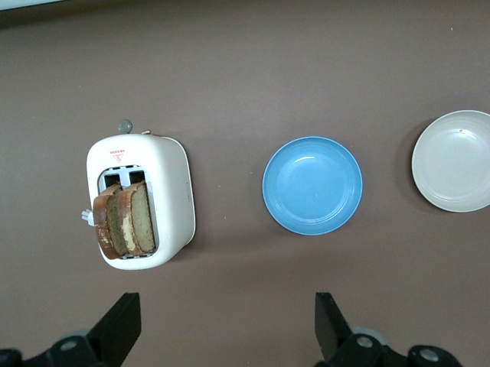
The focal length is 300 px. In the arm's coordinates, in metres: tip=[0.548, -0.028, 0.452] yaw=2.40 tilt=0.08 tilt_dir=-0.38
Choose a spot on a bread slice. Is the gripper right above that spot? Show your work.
Bread slice: at (106, 218)
Where the gripper would land: (258, 190)
Gap right in the picture ≈ -0.208 m
Gap up in the picture ≈ -0.006 m
Picture right, in the arm's axes = (cos(yaw), sin(yaw)) = (cos(2.40), sin(2.40)) = (-0.737, 0.675)
Picture up, in the arm's axes = (-sin(yaw), cos(yaw)) = (-0.675, -0.737)
Move = gap right · picture right + gap up · picture up = -0.208 · (-0.737, 0.675) + (-0.006) · (-0.675, -0.737) = (0.157, -0.136) m
Goal = tip + move = (0.548, -0.028) + (0.157, -0.136) = (0.705, -0.164) m
Length of the move = √(0.157² + (-0.136)²) = 0.208 m
Lined up (within 0.02 m)? 0.208 ≥ 0.02, so no
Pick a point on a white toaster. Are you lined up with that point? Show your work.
White toaster: at (128, 158)
Where the gripper would land: (258, 190)
Gap right in the picture ≈ -0.198 m
Gap up in the picture ≈ 0.076 m
Picture right, in the arm's axes = (cos(yaw), sin(yaw)) = (cos(2.40), sin(2.40)) = (-0.737, 0.675)
Picture up, in the arm's axes = (-sin(yaw), cos(yaw)) = (-0.675, -0.737)
Move = gap right · picture right + gap up · picture up = -0.198 · (-0.737, 0.675) + 0.076 · (-0.675, -0.737) = (0.095, -0.190) m
Goal = tip + move = (0.548, -0.028) + (0.095, -0.190) = (0.643, -0.218) m
Length of the move = √(0.095² + (-0.190)²) = 0.212 m
Lined up (within 0.02 m)? 0.212 ≥ 0.02, so no
